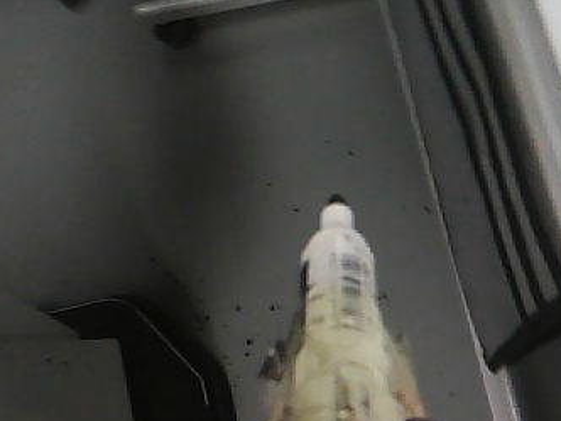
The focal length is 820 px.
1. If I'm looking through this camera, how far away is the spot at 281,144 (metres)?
Around 1.215 m
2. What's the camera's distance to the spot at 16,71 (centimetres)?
Around 129.4 cm
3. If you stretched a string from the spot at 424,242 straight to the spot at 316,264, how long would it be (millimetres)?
Around 1007 mm
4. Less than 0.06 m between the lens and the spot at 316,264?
No
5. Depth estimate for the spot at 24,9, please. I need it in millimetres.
Around 1327 mm
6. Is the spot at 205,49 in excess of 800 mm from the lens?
Yes
